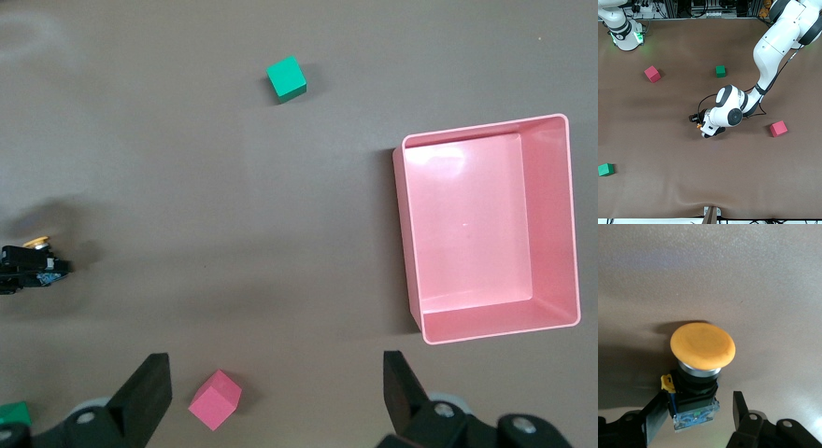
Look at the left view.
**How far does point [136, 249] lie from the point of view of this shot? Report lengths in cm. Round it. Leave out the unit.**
65

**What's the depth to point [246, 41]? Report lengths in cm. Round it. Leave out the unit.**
60

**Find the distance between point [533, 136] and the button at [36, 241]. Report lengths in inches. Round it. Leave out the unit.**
34

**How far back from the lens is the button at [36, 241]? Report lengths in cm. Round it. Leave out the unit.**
63

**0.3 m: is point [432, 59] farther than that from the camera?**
yep

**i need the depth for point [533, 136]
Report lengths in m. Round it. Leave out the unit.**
0.59

